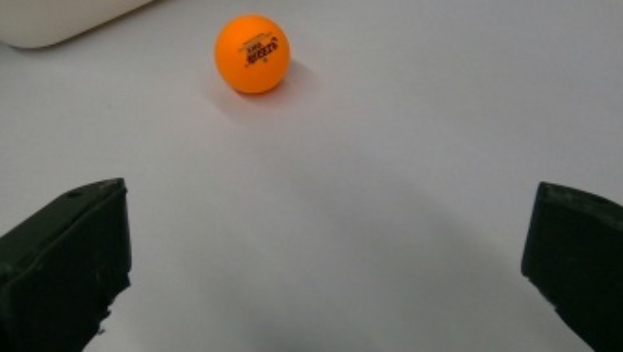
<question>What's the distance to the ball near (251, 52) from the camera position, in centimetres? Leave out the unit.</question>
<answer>19.2</answer>
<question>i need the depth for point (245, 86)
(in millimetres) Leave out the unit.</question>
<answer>203</answer>
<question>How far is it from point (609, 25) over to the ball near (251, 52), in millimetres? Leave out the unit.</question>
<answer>225</answer>
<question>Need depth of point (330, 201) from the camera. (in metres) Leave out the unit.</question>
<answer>0.177</answer>
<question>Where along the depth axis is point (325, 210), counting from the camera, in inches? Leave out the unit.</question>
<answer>6.9</answer>
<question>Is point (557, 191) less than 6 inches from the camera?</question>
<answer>Yep</answer>
